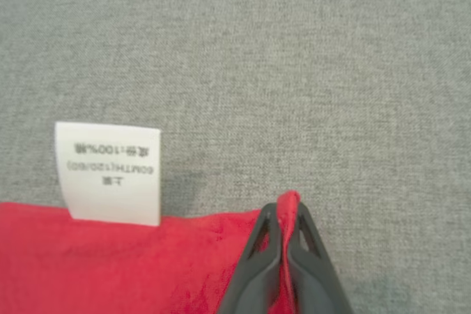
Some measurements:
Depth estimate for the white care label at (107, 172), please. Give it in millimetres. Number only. 89
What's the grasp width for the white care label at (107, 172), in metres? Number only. 0.028
